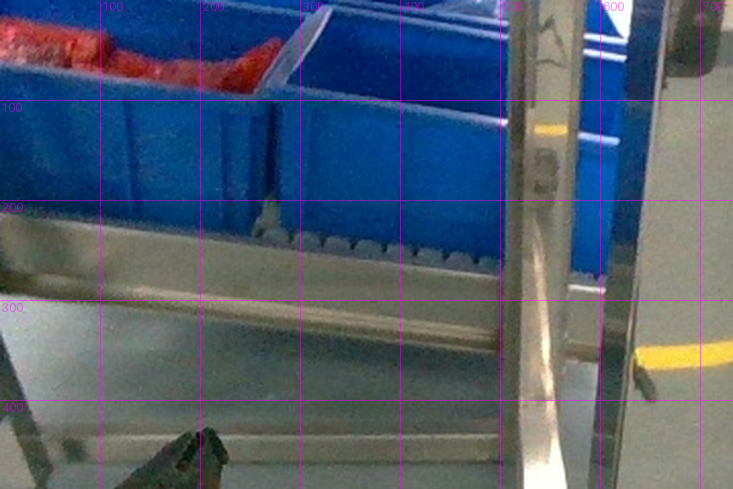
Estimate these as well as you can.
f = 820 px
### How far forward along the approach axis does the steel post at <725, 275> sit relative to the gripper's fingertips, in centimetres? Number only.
8.6

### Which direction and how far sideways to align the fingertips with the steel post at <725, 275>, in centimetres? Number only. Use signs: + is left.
-4.7

